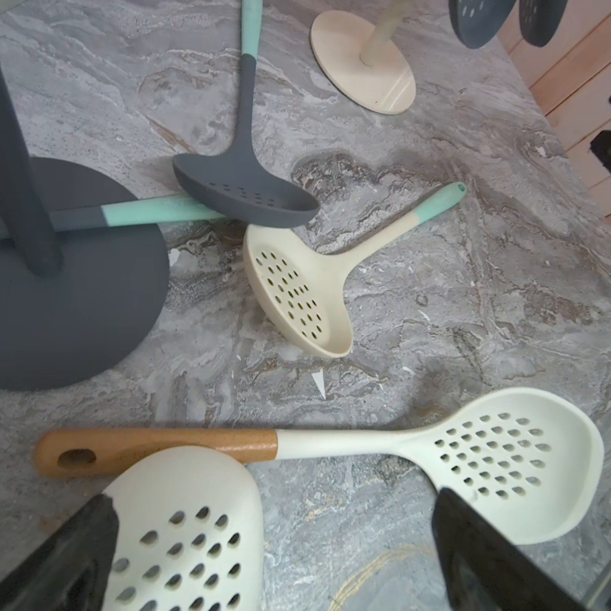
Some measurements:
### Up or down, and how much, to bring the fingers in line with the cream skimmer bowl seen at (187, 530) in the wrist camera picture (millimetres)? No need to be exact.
63 mm down

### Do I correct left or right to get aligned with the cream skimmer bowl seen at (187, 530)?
left

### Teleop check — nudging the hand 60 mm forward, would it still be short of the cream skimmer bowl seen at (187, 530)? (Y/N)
N

